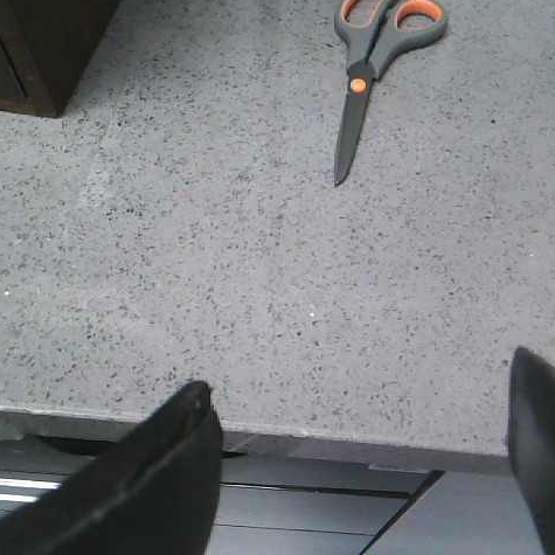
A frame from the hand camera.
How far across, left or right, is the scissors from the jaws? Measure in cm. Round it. 1 to the right
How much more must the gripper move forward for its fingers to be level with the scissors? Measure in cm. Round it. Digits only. 34
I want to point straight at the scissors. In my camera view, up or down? up
